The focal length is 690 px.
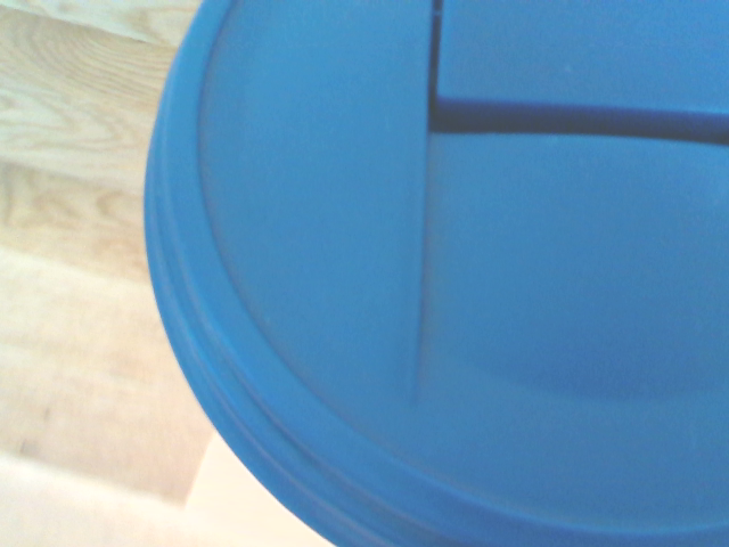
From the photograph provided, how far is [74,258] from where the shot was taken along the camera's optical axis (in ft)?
1.193

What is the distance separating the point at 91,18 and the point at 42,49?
0.035 meters

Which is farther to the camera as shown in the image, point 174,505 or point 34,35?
point 34,35

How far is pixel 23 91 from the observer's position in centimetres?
40.1

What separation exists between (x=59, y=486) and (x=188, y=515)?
6.1cm

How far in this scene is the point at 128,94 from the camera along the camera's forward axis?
403 mm

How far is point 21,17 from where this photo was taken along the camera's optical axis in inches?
16.54

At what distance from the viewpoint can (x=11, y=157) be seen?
1.260 ft

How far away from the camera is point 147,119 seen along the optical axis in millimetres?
397

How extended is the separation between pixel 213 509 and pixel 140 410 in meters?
0.060

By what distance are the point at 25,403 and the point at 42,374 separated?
0.61 inches

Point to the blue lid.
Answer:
(456, 285)

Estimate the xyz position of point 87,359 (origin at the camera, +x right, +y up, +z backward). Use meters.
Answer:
(-0.138, -0.046, -0.344)

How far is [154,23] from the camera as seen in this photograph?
0.423 metres

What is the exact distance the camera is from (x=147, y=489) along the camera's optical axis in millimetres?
322

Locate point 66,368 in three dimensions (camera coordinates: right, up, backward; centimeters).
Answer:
(-14.7, -5.0, -34.2)

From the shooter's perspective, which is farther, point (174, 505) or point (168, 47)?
point (168, 47)
